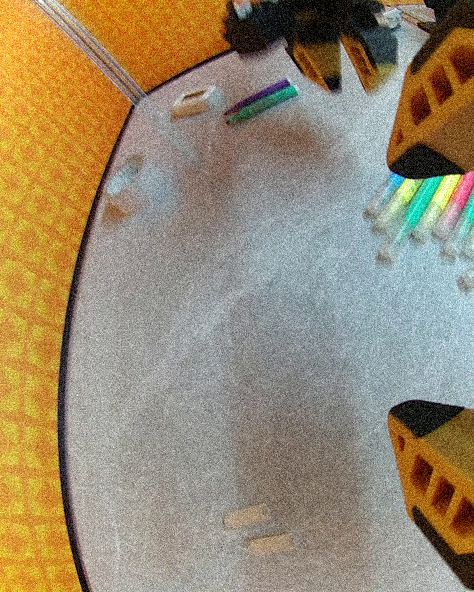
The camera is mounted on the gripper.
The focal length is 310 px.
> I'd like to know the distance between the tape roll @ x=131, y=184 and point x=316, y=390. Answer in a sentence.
The Euclidean distance from the tape roll @ x=131, y=184 to point x=316, y=390 measures 0.348 meters.
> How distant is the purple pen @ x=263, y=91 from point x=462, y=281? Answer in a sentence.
The Euclidean distance from point x=462, y=281 to the purple pen @ x=263, y=91 measures 0.386 meters.
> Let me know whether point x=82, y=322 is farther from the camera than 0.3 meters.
yep
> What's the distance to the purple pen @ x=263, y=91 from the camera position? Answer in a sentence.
From the viewpoint of this photo, the purple pen @ x=263, y=91 is 0.395 meters away.
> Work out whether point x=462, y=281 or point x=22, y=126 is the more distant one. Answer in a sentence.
Given point x=462, y=281 and point x=22, y=126, the farther one from the lens is point x=22, y=126.
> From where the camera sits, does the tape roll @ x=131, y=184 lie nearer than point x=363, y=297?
nope
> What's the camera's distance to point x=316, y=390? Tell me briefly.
Point x=316, y=390 sits 0.230 meters from the camera.
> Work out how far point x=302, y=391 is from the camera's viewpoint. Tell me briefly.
The image puts point x=302, y=391 at a depth of 0.235 meters.
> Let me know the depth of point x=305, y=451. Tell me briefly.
Point x=305, y=451 appears at a camera distance of 0.215 meters.
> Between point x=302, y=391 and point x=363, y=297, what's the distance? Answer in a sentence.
Taking depth into account, point x=302, y=391 and point x=363, y=297 are 0.090 meters apart.
